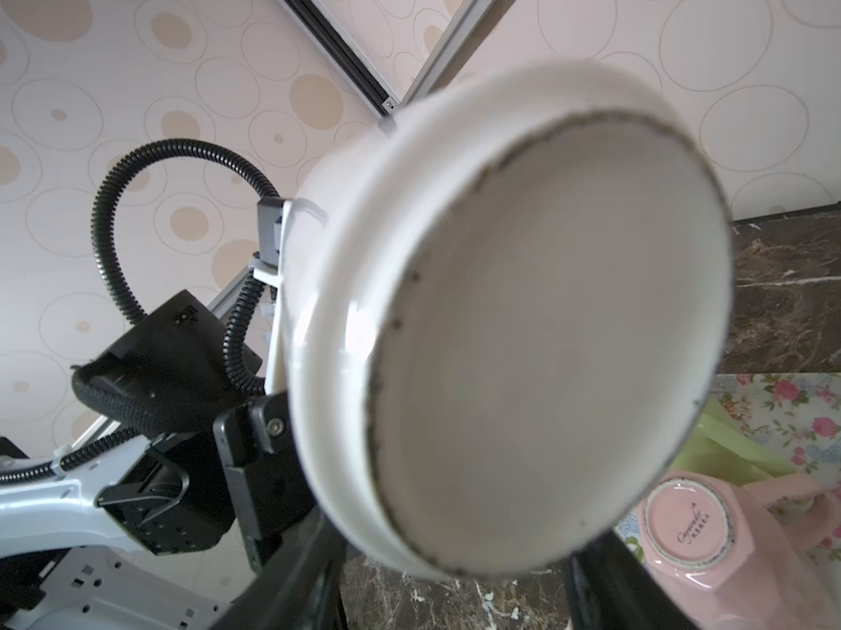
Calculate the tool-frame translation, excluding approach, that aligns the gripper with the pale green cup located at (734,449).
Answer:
7.6 inches to the right / 4.1 inches down
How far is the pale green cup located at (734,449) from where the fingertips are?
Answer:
9.9 inches
